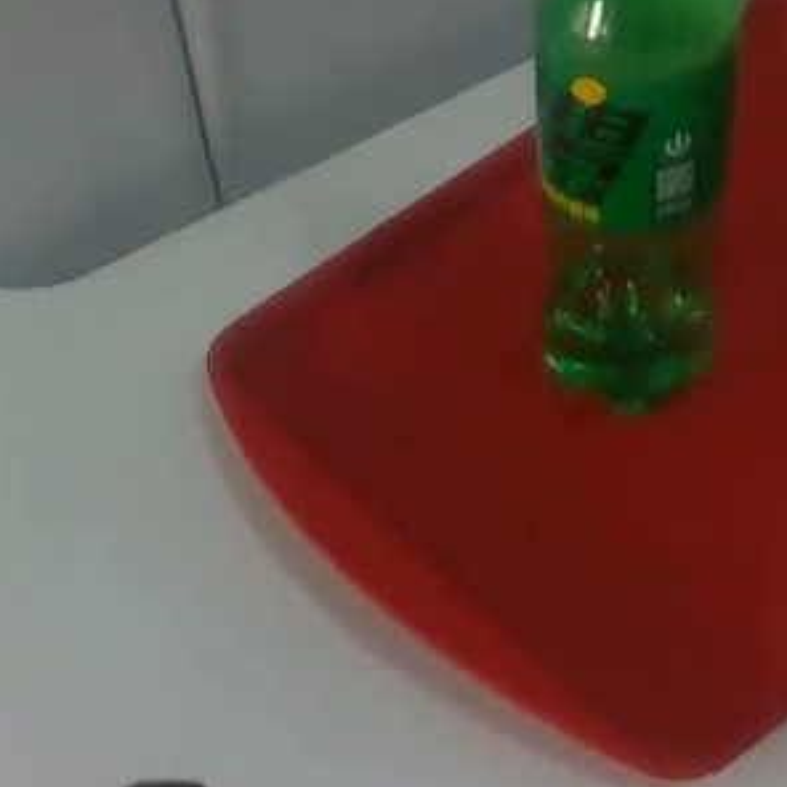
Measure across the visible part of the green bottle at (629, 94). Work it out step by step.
True span ≈ 5.7 cm
Edge pixels: (538, 94), (732, 94)
Apparent span = 732 - 538 = 194 px
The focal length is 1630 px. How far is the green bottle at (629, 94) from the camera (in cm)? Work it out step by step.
Depth = focal length × true span / apparent span = 1630 × 5.7 / 194 = 47.9 cm
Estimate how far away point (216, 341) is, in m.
0.631
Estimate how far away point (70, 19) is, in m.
0.646
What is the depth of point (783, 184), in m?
0.663
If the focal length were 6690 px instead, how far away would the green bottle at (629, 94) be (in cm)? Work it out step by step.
Depth = focal length × true span / apparent span = 6690 × 5.7 / 194 = 196.6 cm
